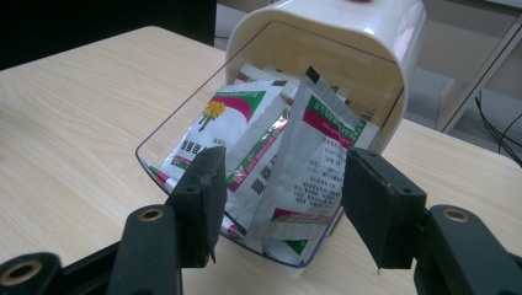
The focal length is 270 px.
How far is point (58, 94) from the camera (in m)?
0.419
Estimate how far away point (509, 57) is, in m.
1.174
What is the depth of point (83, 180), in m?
0.307
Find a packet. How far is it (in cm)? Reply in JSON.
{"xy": [298, 208], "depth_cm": 13.4}
